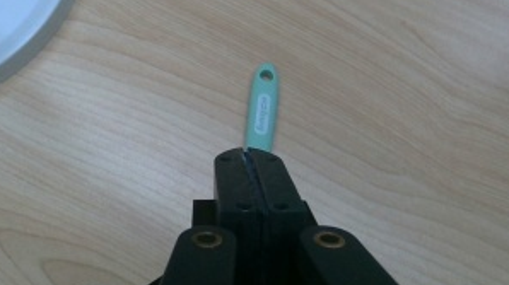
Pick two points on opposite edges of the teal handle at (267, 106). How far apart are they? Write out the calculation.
True size ≈ 1.5 cm
Edge pixels: (250, 105), (278, 108)
Size in pixels = √((278 − 250)² + (108 − 105)²) = 28 px
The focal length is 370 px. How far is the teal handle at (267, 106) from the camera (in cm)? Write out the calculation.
Depth = focal length × true size ÷ size in pixels = 370 × 1.5 ÷ 28 = 19.8 cm
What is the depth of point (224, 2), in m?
0.228
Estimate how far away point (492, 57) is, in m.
0.228
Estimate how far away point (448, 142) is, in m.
0.209
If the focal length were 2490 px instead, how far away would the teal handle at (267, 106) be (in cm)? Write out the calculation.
Depth = focal length × true size ÷ size in pixels = 2490 × 1.5 ÷ 28 = 133.4 cm
